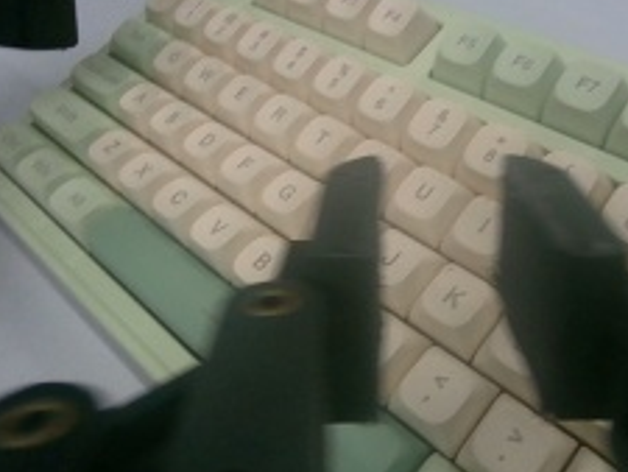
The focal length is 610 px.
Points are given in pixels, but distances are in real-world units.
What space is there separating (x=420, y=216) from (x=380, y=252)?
0.232ft

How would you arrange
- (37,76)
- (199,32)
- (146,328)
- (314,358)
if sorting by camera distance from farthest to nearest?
(37,76)
(199,32)
(146,328)
(314,358)

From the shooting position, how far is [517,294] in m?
0.093

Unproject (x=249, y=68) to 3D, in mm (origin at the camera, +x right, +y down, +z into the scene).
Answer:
(-20, -56, 204)

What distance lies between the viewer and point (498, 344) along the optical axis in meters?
0.126

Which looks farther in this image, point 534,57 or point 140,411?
point 534,57

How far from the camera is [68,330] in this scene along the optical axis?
8.03 inches

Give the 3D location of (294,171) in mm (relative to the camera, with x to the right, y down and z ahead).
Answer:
(-5, -18, 171)

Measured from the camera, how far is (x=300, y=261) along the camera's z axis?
3.23 inches

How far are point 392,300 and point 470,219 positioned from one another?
2.7 centimetres

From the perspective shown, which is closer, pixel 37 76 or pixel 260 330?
pixel 260 330

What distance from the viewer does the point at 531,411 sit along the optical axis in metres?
0.118

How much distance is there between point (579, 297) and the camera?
7.6 centimetres

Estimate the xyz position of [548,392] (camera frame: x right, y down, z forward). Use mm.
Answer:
(33, 22, 81)

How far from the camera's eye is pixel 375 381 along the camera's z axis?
82 millimetres

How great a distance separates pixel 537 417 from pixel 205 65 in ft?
0.503

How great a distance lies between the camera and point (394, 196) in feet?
0.507

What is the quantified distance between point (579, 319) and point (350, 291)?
0.030 meters

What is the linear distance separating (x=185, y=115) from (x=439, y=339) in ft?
0.370

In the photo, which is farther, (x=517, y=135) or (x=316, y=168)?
(x=316, y=168)

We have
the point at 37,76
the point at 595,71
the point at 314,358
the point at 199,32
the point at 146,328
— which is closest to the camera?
the point at 314,358

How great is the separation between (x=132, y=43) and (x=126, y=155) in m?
0.055

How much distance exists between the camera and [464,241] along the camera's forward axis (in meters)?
0.141
